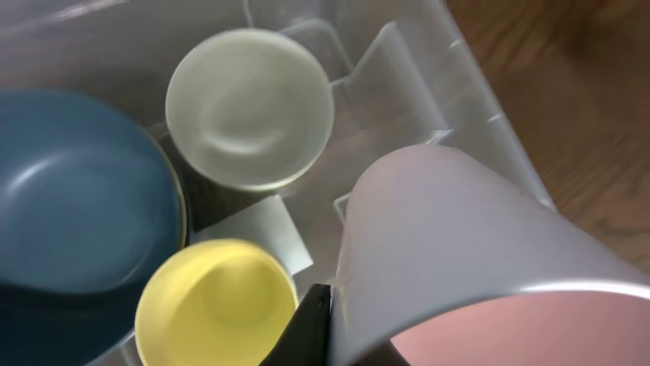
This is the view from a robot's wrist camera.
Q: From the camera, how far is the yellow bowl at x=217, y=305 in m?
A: 0.235
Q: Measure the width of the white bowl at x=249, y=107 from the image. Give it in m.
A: 0.118
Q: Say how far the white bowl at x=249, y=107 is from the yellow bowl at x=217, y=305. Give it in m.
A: 0.163
